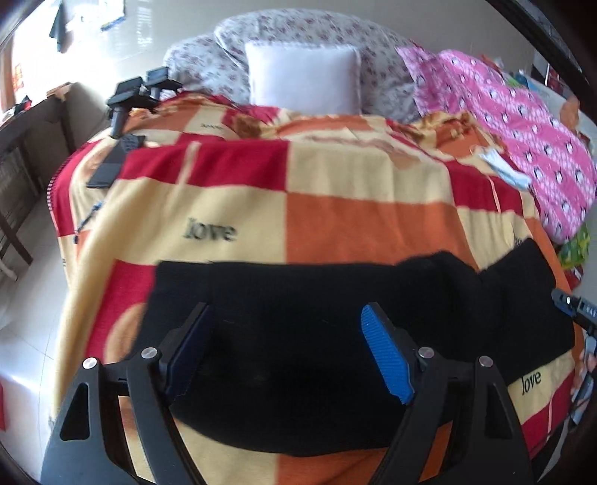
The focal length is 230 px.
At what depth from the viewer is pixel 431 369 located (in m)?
0.059

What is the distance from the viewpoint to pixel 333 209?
249 millimetres

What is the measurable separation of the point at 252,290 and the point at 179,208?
14.3cm

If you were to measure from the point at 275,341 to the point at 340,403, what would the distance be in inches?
2.26

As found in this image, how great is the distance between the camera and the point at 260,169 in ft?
0.825

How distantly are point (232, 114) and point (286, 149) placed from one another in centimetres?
44.4

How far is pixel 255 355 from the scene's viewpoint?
0.126 metres

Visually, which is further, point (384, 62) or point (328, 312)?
point (384, 62)

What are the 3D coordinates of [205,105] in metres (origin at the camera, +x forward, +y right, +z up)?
(0.578, -0.247, 0.423)

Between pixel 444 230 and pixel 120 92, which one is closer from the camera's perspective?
pixel 444 230

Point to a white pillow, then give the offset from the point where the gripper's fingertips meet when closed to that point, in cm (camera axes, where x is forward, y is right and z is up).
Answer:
[302, 78], offset (45.9, 5.0, 55.5)

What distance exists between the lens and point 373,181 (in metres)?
0.263

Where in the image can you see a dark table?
(21, 142)

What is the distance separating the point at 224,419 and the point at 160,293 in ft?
0.329

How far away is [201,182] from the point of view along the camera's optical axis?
24.5 centimetres

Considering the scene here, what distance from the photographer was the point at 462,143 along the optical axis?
1.698ft

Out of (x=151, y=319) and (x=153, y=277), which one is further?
(x=153, y=277)

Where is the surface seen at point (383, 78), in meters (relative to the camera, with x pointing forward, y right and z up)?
(0.694, 0.391, 0.673)

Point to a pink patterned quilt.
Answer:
(522, 142)

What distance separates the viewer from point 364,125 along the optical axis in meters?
0.524
